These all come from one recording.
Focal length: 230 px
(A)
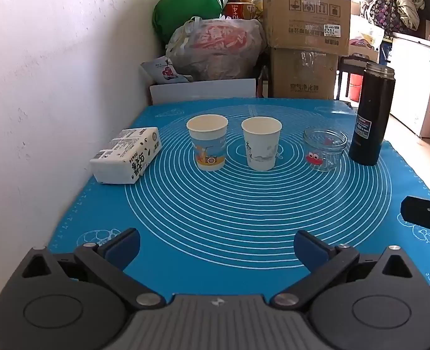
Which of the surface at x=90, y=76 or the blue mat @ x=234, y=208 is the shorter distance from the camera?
The blue mat @ x=234, y=208 is the nearer one.
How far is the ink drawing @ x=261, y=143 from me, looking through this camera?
I'd estimate 363 millimetres.
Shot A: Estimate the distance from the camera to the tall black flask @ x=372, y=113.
About 335 millimetres.
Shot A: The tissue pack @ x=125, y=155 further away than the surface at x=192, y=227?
Yes.
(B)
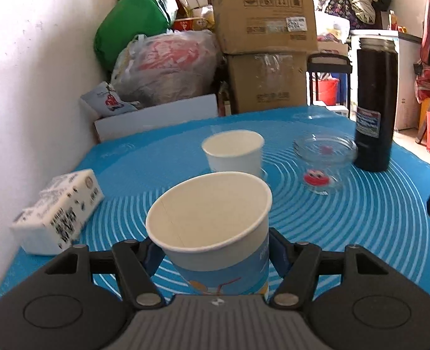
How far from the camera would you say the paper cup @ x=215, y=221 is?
The depth is 133 millimetres.
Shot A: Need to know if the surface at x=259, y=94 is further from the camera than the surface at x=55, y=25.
Yes.
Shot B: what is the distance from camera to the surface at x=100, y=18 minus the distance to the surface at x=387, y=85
481 millimetres more distance.
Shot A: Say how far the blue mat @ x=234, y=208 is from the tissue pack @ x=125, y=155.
It's about 195 millimetres.
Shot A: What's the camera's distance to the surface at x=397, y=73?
Roughly 1538 millimetres from the viewpoint.
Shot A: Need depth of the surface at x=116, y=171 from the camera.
About 372 millimetres from the camera.
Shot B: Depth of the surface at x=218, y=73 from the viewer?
It's 747 millimetres away.
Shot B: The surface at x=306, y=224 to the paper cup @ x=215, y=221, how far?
Somewhere around 141 millimetres.
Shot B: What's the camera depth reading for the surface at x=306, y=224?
Estimated at 232 millimetres.
